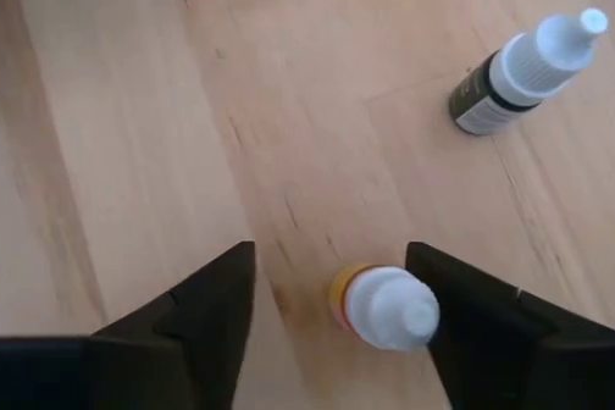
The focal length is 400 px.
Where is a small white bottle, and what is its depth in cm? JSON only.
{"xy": [526, 72], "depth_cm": 9.3}
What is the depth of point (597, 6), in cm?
14.2
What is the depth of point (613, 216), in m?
0.129
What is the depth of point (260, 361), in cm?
11.2
